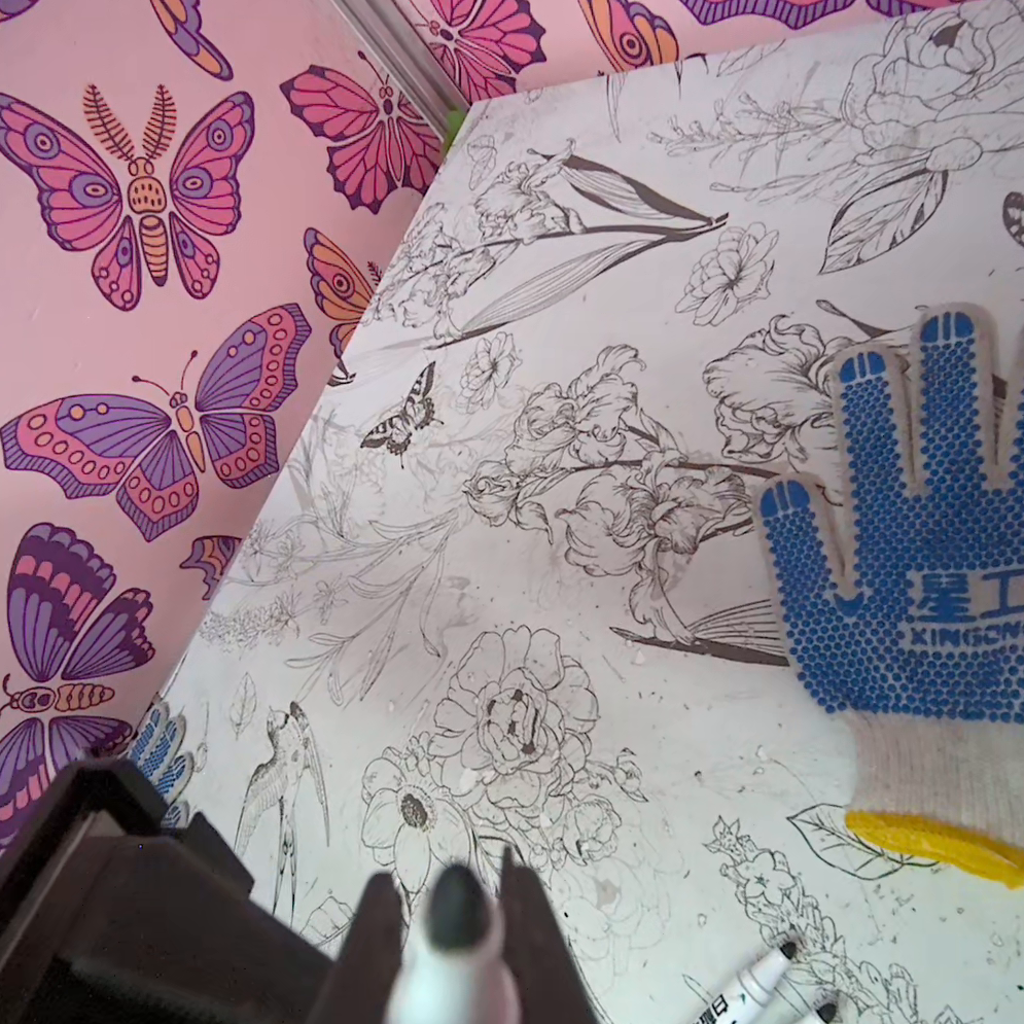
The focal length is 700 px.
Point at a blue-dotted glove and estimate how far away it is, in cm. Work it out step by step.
Location: (921, 610)
Opposite edges: (931, 316), (940, 860)
Apparent span = √((940 − 931)² + (860 − 316)²) = 544 px
True span ≈ 21.7 cm
Distance = focal length × true span ÷ apparent span = 700 × 21.7 ÷ 544 = 27.9 cm
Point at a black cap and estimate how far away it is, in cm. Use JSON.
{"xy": [461, 919], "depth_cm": 7.9}
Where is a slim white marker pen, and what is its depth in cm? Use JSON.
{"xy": [736, 1004], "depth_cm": 27.3}
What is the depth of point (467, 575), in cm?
45.6
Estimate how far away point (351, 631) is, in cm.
51.0
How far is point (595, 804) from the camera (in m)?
0.342
